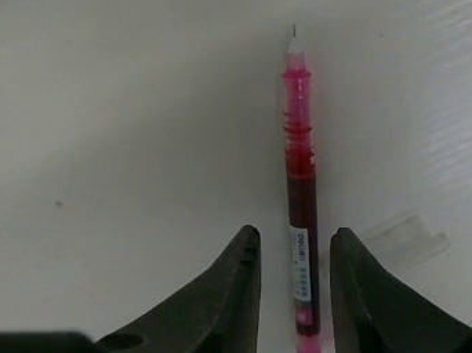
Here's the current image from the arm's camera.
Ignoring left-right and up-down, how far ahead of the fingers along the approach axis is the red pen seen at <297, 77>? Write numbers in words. Four centimetres
